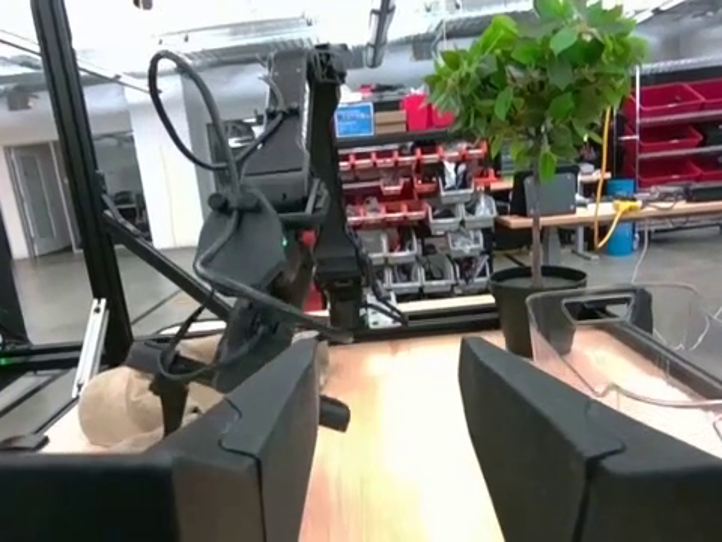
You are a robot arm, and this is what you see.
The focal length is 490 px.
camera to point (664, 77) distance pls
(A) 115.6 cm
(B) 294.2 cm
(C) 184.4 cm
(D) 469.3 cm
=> (D)
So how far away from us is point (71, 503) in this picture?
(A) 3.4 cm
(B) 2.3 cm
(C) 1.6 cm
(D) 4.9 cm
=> (A)
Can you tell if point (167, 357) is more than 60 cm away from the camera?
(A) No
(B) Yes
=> (A)
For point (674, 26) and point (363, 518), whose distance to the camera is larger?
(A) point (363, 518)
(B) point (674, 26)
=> (B)
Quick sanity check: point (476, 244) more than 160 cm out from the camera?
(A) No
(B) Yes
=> (B)
